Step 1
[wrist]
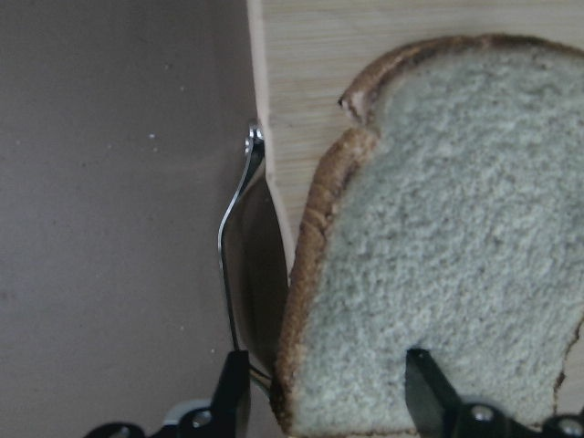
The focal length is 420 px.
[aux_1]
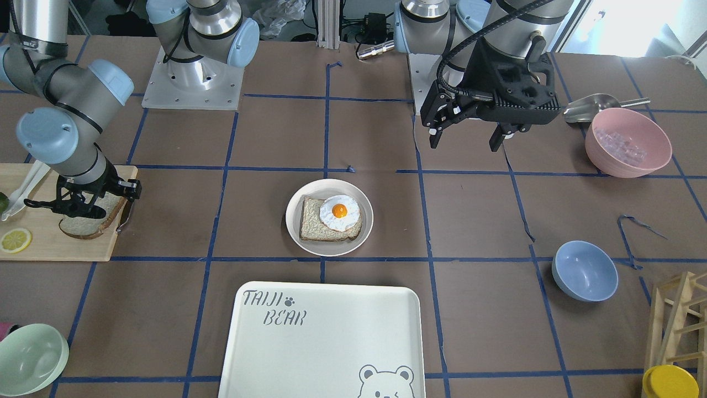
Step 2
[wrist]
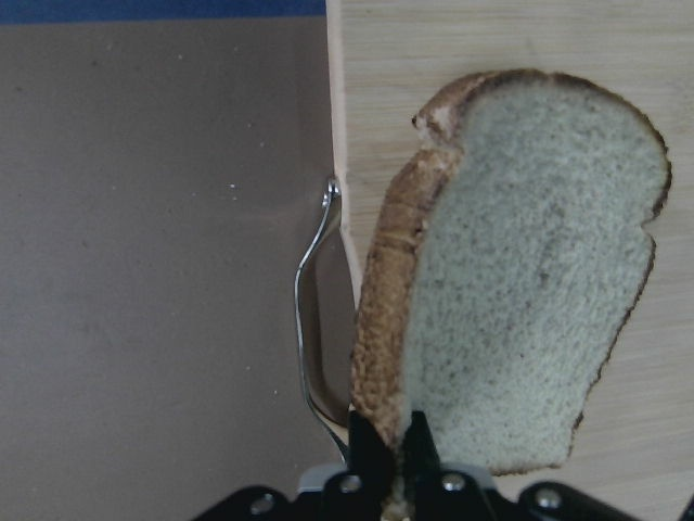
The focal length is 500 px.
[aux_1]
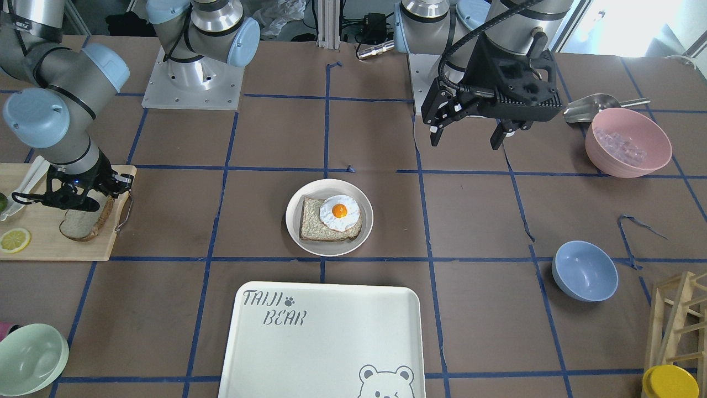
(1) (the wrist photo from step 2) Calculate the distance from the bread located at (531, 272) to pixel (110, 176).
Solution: 6 inches
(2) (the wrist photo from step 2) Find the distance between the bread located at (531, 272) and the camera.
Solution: 7 inches
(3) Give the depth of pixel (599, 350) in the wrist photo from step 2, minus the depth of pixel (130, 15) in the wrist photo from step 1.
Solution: 3 inches
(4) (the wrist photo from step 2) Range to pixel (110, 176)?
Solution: 7 inches
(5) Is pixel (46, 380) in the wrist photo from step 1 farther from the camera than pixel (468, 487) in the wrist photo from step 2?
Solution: Yes
